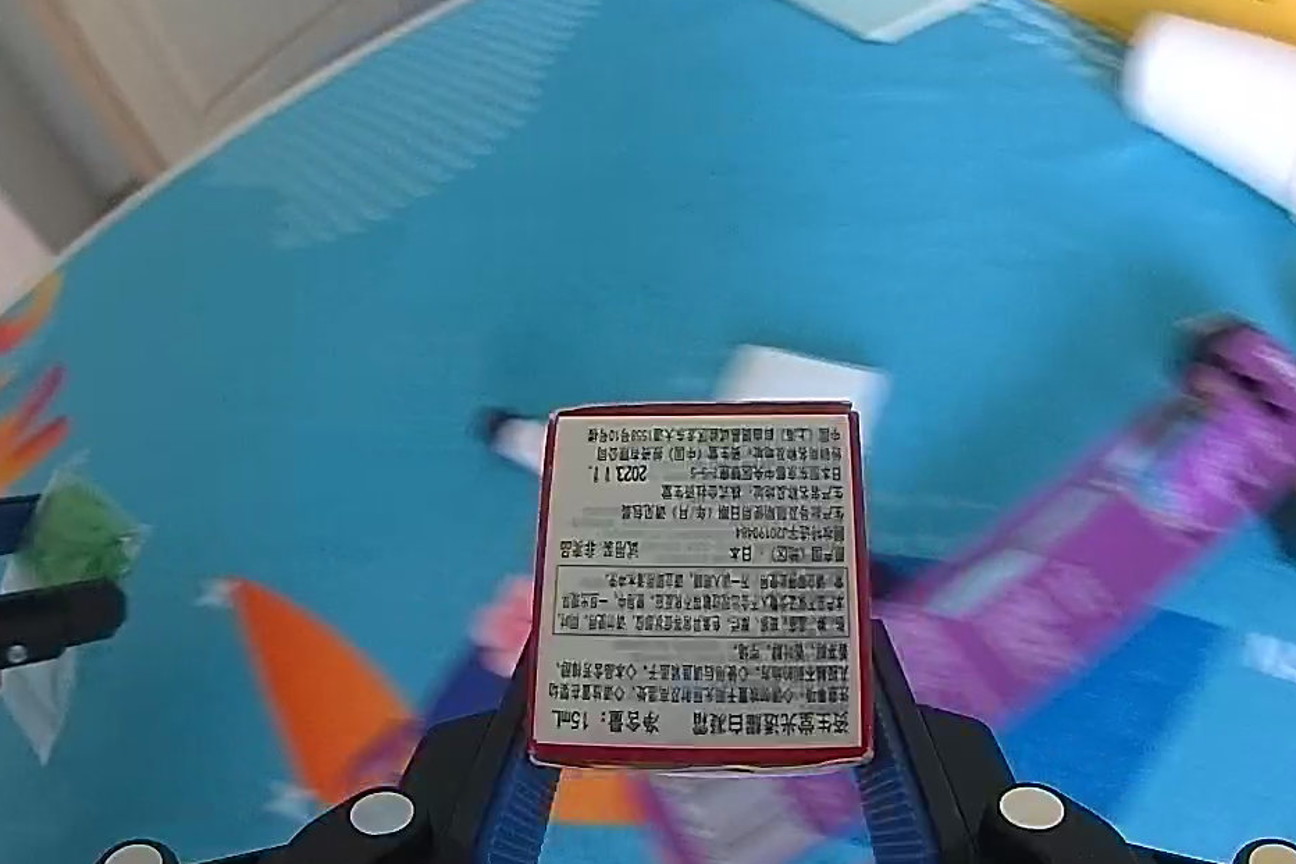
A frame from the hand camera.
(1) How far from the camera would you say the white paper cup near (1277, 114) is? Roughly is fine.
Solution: Roughly 25 cm from the viewpoint.
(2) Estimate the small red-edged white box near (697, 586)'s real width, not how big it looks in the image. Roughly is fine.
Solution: roughly 4 cm
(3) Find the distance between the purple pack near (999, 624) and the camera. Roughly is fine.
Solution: Looks like 20 cm.
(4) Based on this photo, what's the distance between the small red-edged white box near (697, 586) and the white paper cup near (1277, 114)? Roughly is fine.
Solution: Straight line: 30 cm.
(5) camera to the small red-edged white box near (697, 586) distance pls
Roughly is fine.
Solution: 10 cm or so.
